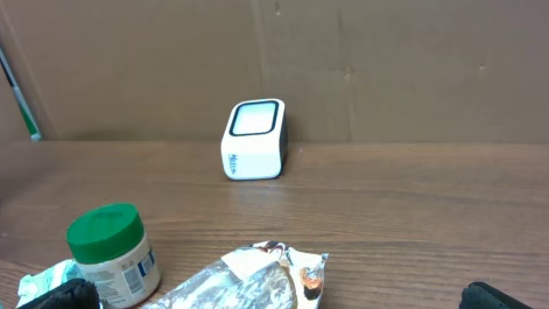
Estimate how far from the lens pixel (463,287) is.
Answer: 12.6 inches
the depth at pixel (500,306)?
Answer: 3.0 inches
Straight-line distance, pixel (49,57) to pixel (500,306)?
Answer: 39.5 inches
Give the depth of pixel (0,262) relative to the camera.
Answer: 18.6 inches
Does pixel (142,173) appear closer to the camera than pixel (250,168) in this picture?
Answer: nope
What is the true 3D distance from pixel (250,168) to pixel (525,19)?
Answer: 16.4 inches
